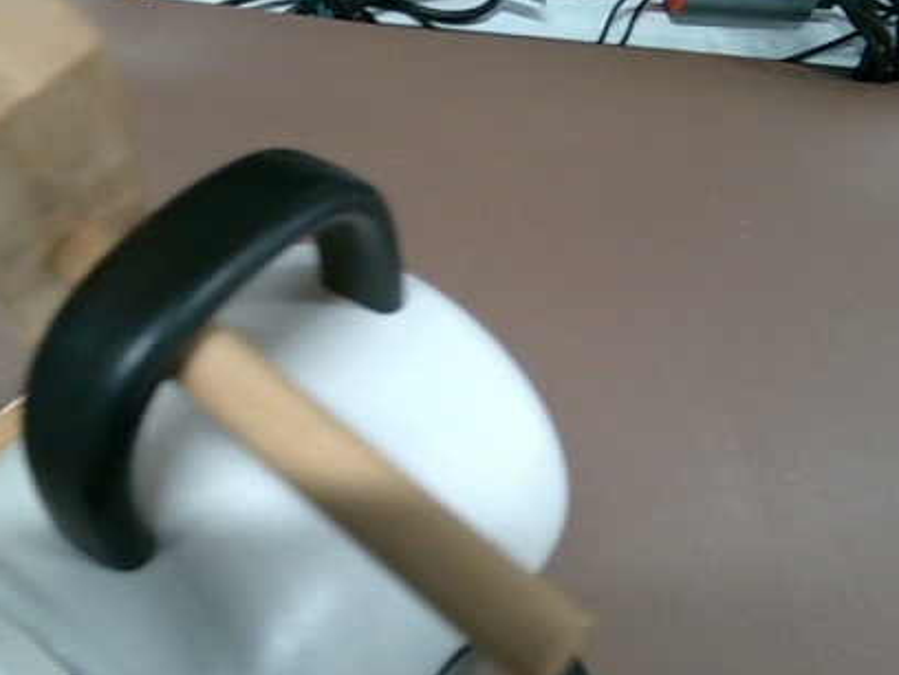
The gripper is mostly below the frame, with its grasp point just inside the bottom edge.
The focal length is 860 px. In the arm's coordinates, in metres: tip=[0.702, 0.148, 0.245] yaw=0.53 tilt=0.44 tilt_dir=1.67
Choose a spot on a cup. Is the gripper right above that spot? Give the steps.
Cup: at (296, 548)
Where the gripper would land: (358, 659)
Error right in the image ≈ -0.016 m
Error up in the image ≈ 0.016 m
Image right, in the arm's axes = (cos(yaw), sin(yaw)) = (cos(0.53), sin(0.53)) = (0.863, 0.506)
Image up, in the arm's axes = (-sin(yaw), cos(yaw)) = (-0.506, 0.863)
Move = error right × image right + error up × image up = -0.016 × (0.863, 0.506) + 0.016 × (-0.506, 0.863) = (-0.022, 0.006) m
Target = tip + move = (0.702, 0.148) + (-0.022, 0.006) = (0.680, 0.154) m
Distance to move = √((-0.022)² + 0.006²) = 0.023 m
Lined up (within 0.02 m)? 0.023 ≥ 0.02, so no
